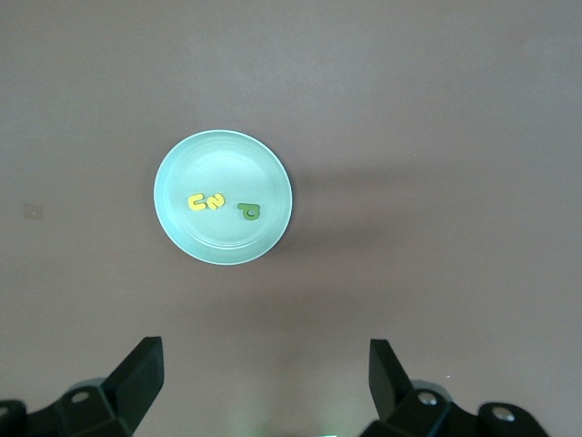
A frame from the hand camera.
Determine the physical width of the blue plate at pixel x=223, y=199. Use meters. My estimate is 0.199 m.
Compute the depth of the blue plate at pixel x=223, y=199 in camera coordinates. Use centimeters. Maybe 52.4 cm.
